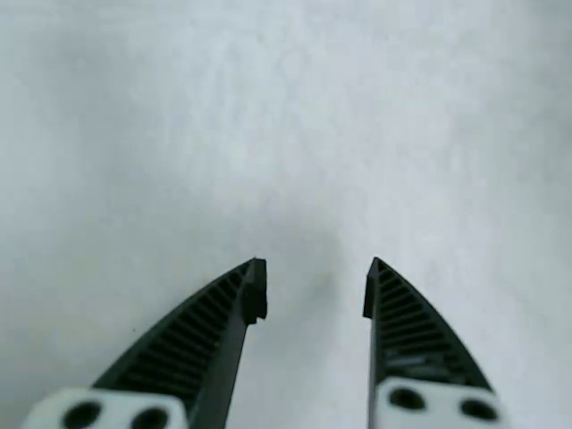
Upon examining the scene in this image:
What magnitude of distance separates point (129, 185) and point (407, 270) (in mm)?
109

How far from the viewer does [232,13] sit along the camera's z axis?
15.6 centimetres

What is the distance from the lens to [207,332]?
9.9 centimetres

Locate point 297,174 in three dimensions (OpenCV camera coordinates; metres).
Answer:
(0.004, -0.014, 0.150)

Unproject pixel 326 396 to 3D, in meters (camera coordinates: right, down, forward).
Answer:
(0.014, 0.064, 0.142)

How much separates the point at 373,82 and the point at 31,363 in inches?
6.64

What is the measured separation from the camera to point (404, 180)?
0.473 ft

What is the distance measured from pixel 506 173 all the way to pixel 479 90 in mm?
31

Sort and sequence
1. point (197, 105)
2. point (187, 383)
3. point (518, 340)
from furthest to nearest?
1. point (197, 105)
2. point (518, 340)
3. point (187, 383)

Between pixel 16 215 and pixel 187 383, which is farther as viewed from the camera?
pixel 16 215

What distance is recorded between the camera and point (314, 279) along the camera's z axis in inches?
5.75

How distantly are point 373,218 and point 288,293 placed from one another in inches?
1.62

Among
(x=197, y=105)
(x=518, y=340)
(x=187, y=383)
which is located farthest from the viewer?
(x=197, y=105)

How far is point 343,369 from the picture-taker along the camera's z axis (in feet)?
0.467

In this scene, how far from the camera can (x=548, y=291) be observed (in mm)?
136

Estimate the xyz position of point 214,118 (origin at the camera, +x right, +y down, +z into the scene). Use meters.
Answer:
(-0.028, -0.036, 0.155)

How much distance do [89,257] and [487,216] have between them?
0.147 metres

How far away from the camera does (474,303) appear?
13.8 centimetres

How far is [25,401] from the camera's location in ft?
0.513

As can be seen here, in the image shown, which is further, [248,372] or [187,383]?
[248,372]

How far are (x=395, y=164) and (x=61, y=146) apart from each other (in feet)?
0.427

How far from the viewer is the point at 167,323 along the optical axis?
0.319 ft
